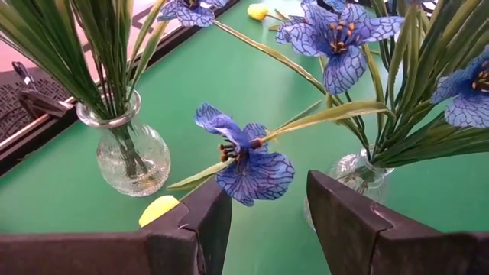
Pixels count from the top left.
<question>If the gripper traveled in a straight line from the camera to each object, which trip would be longer, the blue bloom at x=257, y=176 or the small yellow tulip bud at x=165, y=202?
Options: the small yellow tulip bud | the blue bloom</question>
<answer>the small yellow tulip bud</answer>
<question>To tow the small yellow tulip bud at x=165, y=202 closer to the centre of the photo, which side of it should the rope be tied to, left or right?
Options: left | right</question>
<answer>right</answer>
<question>Suppose a depth sensor read the small yellow tulip bud at x=165, y=202 as exactly as far away as the blue bloom at x=257, y=176, and the reading for the blue bloom at x=257, y=176 was accurate. Was the reading for the small yellow tulip bud at x=165, y=202 too low or too high?
Options: too low | too high</question>
<answer>too low</answer>
<question>Which side of the blue bloom at x=257, y=176 is the small yellow tulip bud at x=165, y=202 not on, left or right?
Options: right | left</question>
<answer>right</answer>
